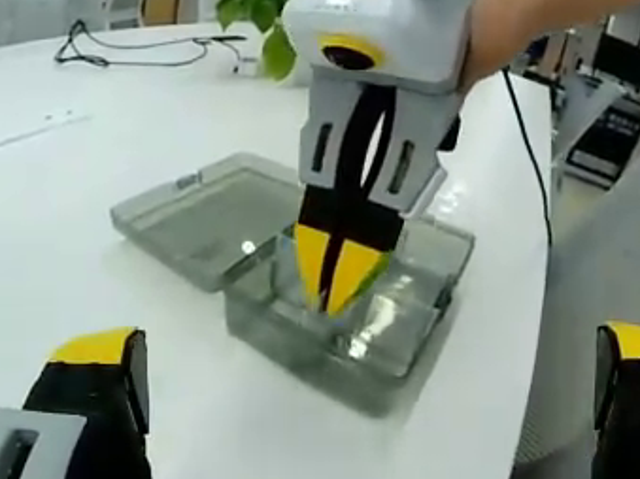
The difference in camera distance, the spot at pixel [437, 363] minus the spot at pixel [338, 234], is 4.5 cm.
A straight line from the spot at pixel [338, 234] to the spot at pixel [59, 48] would be 93.4 cm long.
Seen from the camera, the spot at pixel [227, 106] lies at a depth of 56.9 cm.
Measured from the camera, the closer of the spot at pixel [580, 338] and the spot at pixel [346, 74] is the spot at pixel [346, 74].
The depth of the spot at pixel [97, 306] is 23.7 cm.
The Euclidean distance from the spot at pixel [346, 74] to the spot at pixel [227, 106] measures 42.8 cm.
The photo places the spot at pixel [59, 48] at a depth of 72.8 cm.
